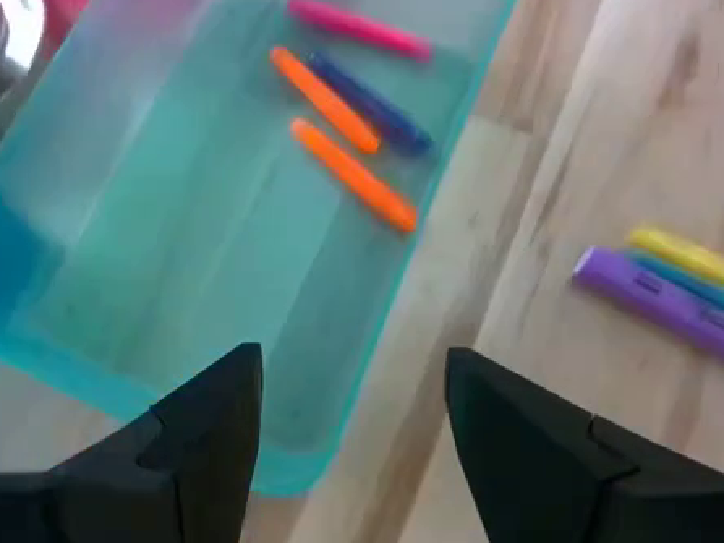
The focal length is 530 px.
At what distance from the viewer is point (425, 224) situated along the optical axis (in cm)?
27.1

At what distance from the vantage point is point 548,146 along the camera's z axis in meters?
0.28

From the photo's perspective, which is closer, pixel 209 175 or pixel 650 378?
pixel 650 378

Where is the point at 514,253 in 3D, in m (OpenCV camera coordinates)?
(0.074, -0.009, 0.265)

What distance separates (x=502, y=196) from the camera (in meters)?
0.27

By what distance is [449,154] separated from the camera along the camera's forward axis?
28.1cm

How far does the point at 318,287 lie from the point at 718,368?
18.5 cm

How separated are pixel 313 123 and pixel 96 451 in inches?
9.87

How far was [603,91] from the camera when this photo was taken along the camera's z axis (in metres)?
0.29

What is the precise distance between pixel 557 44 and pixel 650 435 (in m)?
0.21

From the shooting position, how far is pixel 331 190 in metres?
0.28

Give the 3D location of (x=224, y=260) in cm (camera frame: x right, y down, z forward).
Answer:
(-7.2, -0.6, 26.7)

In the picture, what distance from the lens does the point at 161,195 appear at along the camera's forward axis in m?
0.28

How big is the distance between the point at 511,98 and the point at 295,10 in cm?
13.2

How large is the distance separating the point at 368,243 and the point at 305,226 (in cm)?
3.4

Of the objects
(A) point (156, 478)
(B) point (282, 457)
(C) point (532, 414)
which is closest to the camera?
(A) point (156, 478)

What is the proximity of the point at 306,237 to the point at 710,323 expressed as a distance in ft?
0.61

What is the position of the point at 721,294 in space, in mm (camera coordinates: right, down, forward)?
(161, 10, 248)

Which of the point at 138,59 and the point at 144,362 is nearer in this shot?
the point at 144,362

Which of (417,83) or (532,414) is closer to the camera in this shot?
(532,414)

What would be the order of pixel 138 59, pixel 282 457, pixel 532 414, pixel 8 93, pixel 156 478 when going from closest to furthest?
pixel 156 478
pixel 532 414
pixel 282 457
pixel 8 93
pixel 138 59

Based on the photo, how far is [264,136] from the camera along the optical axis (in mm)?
287

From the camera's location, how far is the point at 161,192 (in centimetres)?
27.9
